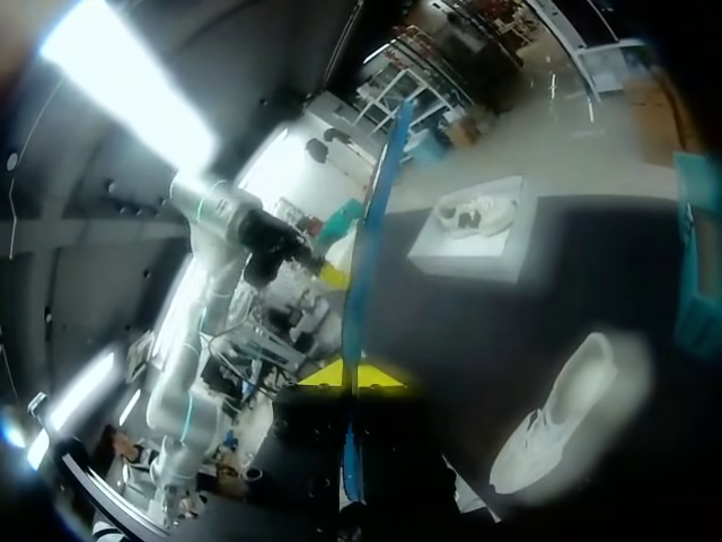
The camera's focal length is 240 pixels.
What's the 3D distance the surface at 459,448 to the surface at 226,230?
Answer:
Around 59 centimetres.
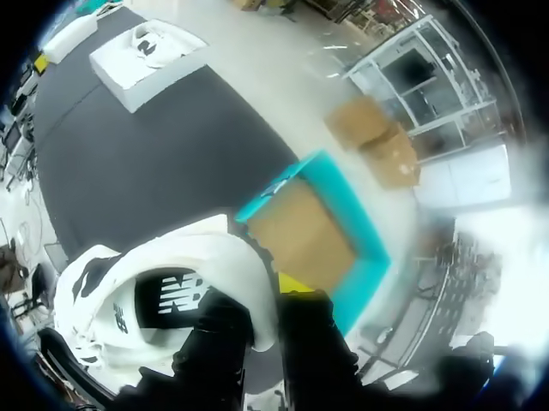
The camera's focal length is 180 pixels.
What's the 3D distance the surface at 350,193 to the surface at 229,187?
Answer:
Around 30 centimetres.
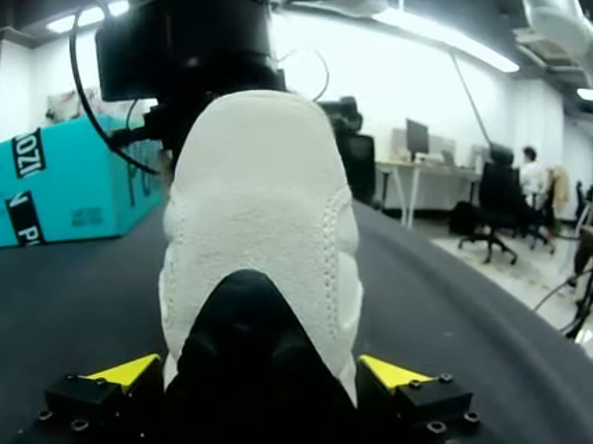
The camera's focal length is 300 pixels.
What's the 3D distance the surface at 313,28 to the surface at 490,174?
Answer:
Around 244 centimetres.
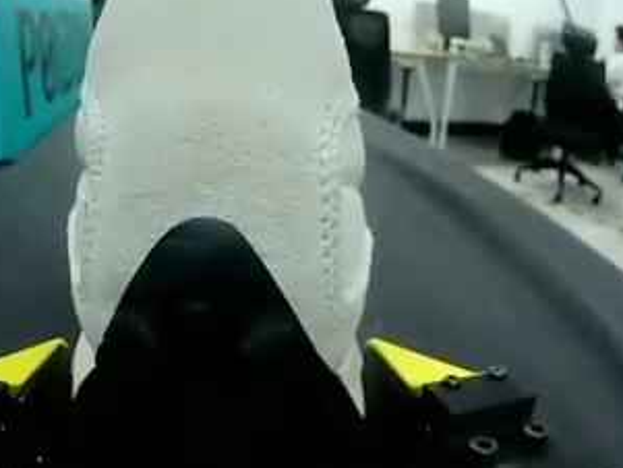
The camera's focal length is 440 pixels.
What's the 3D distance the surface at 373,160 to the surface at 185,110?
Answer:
Around 29 centimetres.
